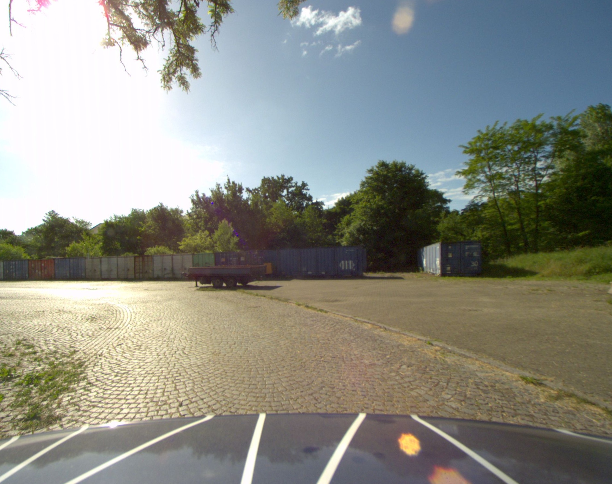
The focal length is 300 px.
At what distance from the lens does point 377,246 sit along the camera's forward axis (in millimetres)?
37071

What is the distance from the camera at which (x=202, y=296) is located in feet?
46.9

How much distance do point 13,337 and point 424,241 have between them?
40162 mm

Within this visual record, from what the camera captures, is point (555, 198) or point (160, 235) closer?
point (555, 198)

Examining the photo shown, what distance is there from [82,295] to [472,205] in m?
38.0

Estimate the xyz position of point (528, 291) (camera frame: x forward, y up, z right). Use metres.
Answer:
(14.62, -2.28, 9.69)

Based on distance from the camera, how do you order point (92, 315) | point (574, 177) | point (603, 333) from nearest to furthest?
point (603, 333), point (92, 315), point (574, 177)

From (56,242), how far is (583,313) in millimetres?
76342

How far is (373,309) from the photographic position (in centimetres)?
1054

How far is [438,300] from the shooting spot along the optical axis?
12623mm

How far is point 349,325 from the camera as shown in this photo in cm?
783

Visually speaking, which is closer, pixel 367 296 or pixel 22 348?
pixel 22 348

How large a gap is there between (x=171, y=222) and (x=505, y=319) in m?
49.1

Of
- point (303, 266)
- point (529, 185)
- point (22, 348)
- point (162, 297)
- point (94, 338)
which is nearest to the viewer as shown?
point (22, 348)

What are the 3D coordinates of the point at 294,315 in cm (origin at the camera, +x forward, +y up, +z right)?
(949, -238, -41)

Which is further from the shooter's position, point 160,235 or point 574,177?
point 160,235

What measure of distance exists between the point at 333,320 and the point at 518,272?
751 inches

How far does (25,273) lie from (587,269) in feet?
173

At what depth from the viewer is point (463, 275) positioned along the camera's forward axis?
2287cm

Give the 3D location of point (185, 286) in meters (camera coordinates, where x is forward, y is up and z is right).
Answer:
(21.08, -3.32, -9.16)

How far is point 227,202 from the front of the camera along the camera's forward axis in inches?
1876

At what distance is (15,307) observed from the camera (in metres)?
10.6

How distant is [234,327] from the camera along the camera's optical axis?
23.7 ft
